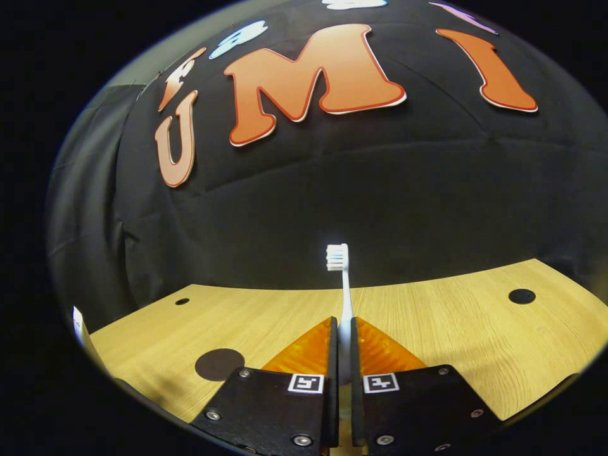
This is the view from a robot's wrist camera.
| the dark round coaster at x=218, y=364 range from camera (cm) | 23 |
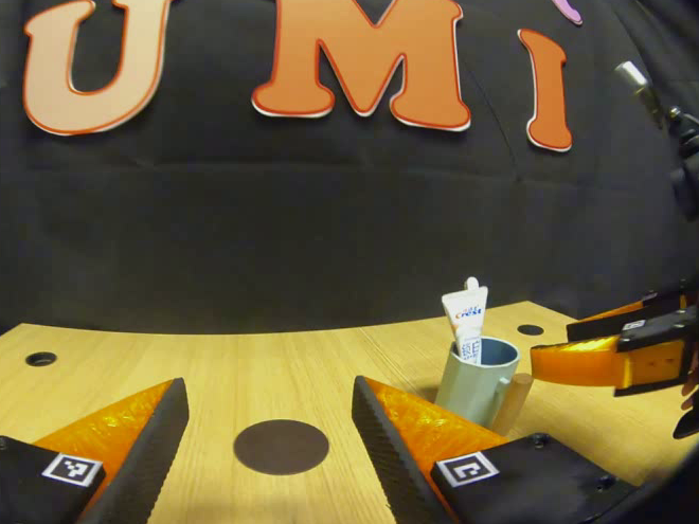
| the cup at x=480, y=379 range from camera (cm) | 31 |
